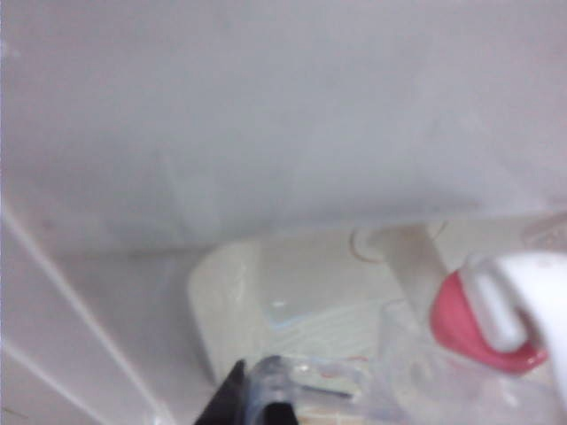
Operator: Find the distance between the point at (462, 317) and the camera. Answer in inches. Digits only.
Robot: 3.5
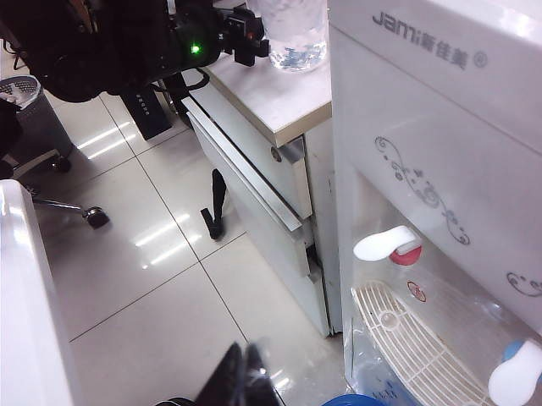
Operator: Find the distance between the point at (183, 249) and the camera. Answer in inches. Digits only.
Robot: 50.4
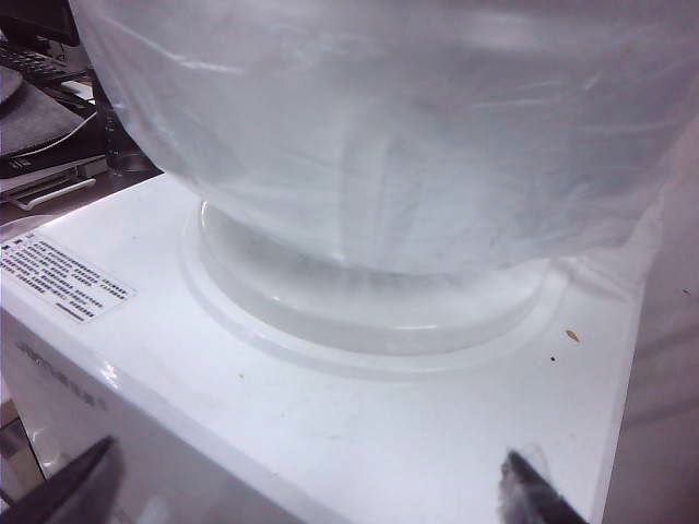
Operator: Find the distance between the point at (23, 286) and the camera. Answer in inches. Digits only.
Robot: 9.1
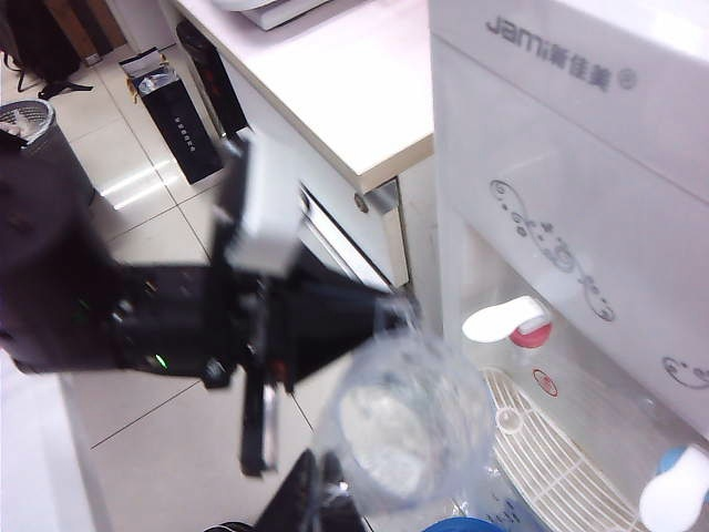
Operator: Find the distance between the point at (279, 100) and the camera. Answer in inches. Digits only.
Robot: 20.3
